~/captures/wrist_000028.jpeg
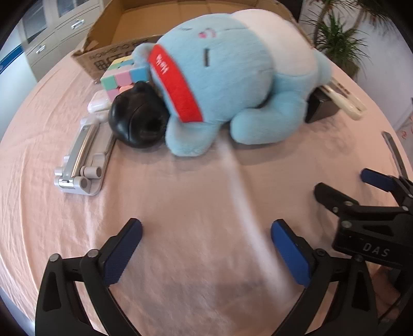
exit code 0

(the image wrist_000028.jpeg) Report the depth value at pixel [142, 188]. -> Approximately 135 mm.
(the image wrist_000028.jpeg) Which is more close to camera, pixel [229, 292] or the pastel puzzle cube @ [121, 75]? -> Pixel [229, 292] is in front.
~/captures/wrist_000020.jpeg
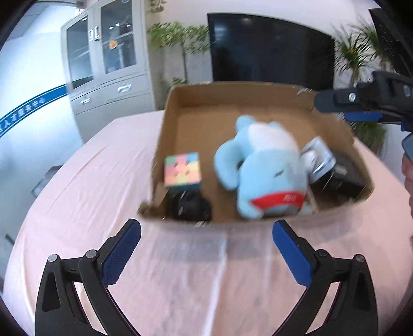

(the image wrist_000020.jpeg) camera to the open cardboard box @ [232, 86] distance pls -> 362 mm from the camera.
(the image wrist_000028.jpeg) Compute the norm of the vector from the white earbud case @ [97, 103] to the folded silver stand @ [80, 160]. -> About 85 mm.
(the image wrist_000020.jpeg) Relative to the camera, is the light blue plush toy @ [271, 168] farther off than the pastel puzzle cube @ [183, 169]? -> Nope
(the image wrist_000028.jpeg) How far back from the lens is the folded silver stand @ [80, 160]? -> Estimated at 122 mm.
